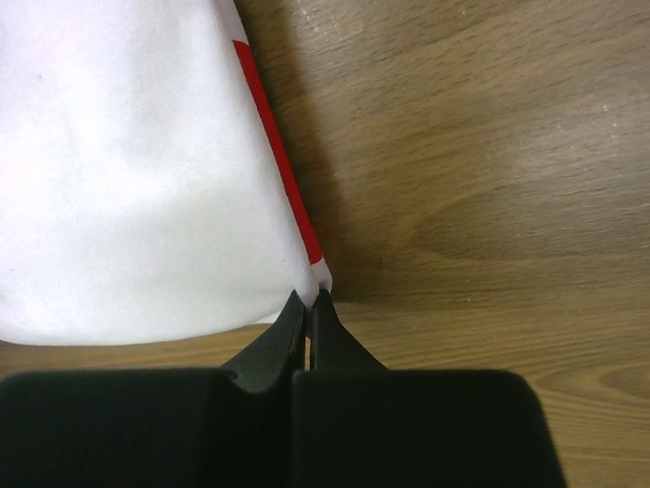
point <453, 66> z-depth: 4 inches.
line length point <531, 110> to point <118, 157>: 5 inches.
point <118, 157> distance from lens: 5 inches.
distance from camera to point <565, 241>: 5 inches.
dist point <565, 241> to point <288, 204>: 3 inches.
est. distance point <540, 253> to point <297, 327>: 3 inches.
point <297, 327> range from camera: 4 inches.
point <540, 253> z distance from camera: 5 inches.
